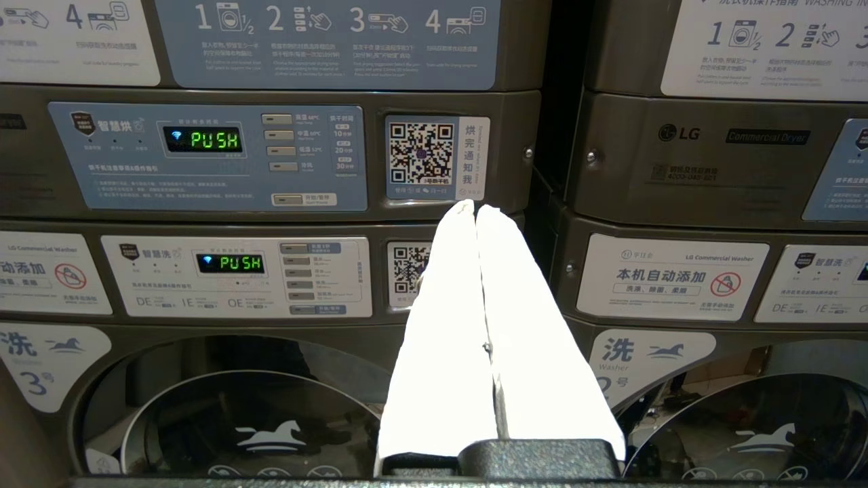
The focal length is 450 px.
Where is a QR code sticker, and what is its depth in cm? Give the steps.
Location: (420, 141)
Opposite edges: (390, 153), (454, 154)
Size in the image = √((454 - 390)² + (154 - 153)²) = 64 px
Physical size ≈ 6.2 cm
Depth = focal length · physical size / size in the image = 450 · 6.2 / 64 = 43.6 cm
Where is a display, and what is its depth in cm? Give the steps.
Location: (188, 139)
Opposite edges: (165, 139), (240, 139)
Size in the image = 240 - 165 = 75 px
Physical size ≈ 6.9 cm
Depth = focal length · physical size / size in the image = 450 · 6.9 / 75 = 41.4 cm
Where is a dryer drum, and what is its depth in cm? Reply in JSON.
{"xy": [778, 428], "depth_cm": 65.0}
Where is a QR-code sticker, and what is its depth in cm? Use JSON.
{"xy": [408, 253], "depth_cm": 49.0}
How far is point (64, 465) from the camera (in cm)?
65.7
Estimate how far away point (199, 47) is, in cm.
37.9
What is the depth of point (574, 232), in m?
0.507
